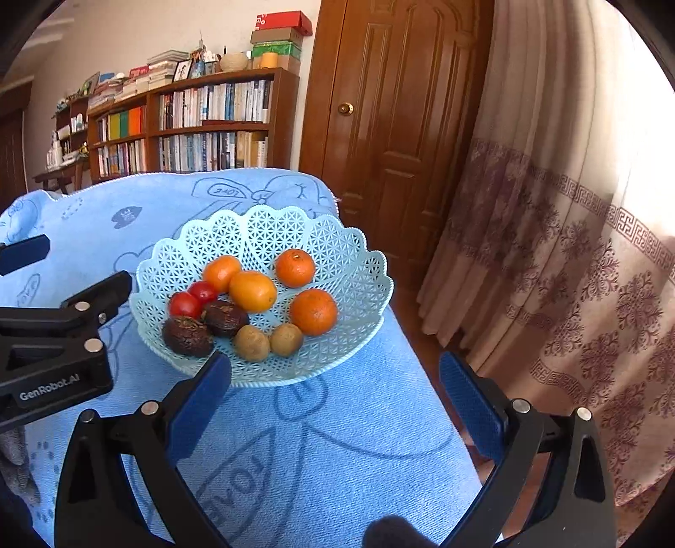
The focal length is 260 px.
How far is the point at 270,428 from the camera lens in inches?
5.73

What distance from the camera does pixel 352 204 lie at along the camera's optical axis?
1.321 metres

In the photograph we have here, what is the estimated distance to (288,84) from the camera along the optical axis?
35.85 inches

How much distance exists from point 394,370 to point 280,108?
113.9cm

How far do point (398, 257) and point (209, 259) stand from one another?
1.282 meters

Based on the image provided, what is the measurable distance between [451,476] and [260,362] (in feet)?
0.529

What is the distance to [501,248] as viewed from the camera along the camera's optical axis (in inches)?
31.75

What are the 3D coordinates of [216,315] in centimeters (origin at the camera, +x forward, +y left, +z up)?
(18.0, 9.0, -2.9)

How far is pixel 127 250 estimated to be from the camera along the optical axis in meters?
0.260

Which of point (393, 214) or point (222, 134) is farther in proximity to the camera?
point (393, 214)

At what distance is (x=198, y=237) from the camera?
243mm

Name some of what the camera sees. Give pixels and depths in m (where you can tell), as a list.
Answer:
- light blue towel [338, 443]: 0.143 m
- patterned curtain [570, 253]
- pale blue lattice basket [262, 228]: 0.280 m
- brown wooden door [392, 127]: 1.063 m

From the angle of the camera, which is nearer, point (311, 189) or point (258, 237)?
point (258, 237)

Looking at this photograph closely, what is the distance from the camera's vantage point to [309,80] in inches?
38.96

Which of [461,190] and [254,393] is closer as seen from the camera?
[254,393]

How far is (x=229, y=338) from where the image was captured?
0.187m

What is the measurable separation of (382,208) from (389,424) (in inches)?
49.35

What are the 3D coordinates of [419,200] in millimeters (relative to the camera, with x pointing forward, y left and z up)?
(1238, -433, 394)
